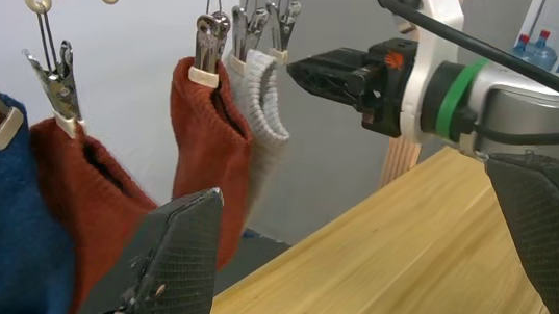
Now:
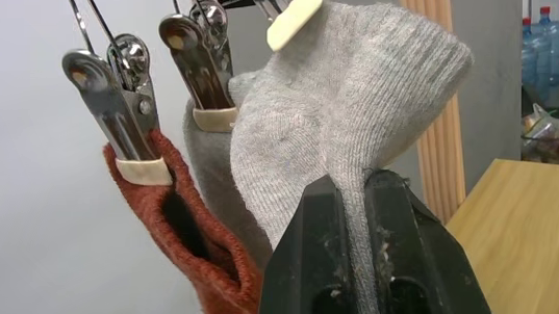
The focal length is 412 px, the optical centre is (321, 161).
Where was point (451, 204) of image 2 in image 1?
[403, 166]
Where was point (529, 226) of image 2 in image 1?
[450, 197]
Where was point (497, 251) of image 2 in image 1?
[422, 205]
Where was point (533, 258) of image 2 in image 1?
[443, 216]
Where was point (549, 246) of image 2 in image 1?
[456, 213]
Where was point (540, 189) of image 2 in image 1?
[468, 176]
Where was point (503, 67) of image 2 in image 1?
hidden
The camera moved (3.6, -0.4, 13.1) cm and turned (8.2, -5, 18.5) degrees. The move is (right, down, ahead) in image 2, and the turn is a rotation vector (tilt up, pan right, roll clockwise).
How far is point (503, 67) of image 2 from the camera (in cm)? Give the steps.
Same point in image 1: hidden, so can't triangulate
Depth ≈ 90.0 cm
